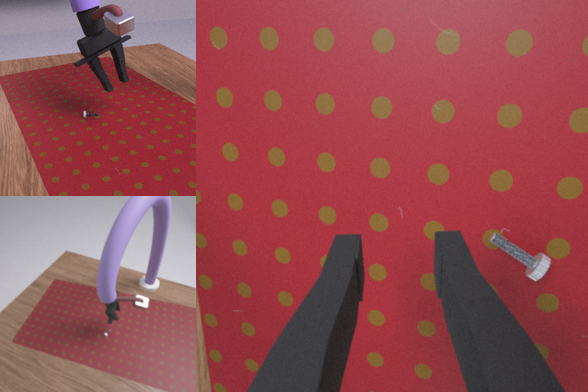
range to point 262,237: 0.242 metres
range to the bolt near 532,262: 0.184 metres
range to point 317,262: 0.235 metres
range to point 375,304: 0.231 metres
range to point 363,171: 0.207 metres
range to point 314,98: 0.203 metres
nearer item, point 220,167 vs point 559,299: point 559,299
